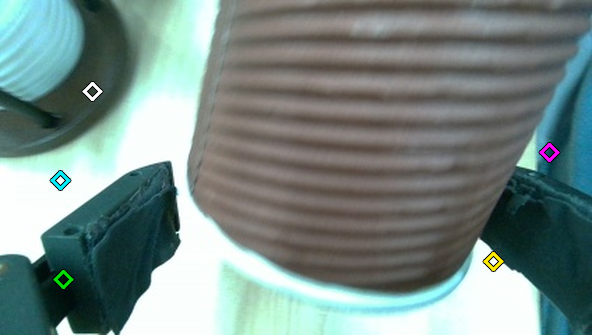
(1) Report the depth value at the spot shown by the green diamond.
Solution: 2.1 inches.
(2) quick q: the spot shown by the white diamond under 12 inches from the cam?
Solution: Yes.
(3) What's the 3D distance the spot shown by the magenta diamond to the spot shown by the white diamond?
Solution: 10.1 inches.
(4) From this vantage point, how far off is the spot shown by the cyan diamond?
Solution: 5.9 inches.
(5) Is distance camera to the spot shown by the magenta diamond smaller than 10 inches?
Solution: Yes.
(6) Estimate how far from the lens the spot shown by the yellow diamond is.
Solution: 6.6 inches.
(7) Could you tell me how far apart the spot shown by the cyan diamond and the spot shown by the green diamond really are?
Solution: 4.8 inches.
